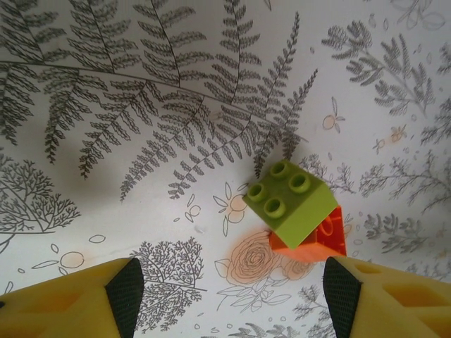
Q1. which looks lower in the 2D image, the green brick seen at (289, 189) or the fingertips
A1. The fingertips

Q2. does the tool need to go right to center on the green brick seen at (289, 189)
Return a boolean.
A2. True

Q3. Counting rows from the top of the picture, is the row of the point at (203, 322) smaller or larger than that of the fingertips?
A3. Larger

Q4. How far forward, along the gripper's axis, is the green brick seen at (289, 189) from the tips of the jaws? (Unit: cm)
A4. 4.3 centimeters

